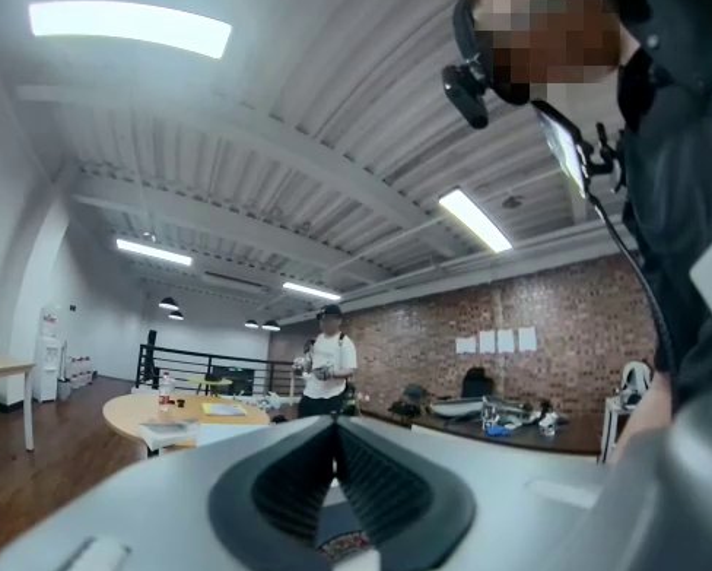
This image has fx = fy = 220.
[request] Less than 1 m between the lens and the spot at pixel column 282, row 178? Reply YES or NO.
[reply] NO
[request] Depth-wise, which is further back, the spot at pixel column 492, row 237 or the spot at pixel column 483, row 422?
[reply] the spot at pixel column 492, row 237
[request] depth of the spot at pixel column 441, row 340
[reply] 3.41 m
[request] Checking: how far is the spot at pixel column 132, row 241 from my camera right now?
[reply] 2.23 m
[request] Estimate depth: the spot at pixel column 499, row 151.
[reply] 1.75 m
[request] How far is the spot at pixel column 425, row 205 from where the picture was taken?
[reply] 2.61 m
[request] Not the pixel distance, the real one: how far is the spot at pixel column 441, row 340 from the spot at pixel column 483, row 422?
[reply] 2.29 m
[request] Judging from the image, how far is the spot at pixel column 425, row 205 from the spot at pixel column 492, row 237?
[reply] 0.89 m
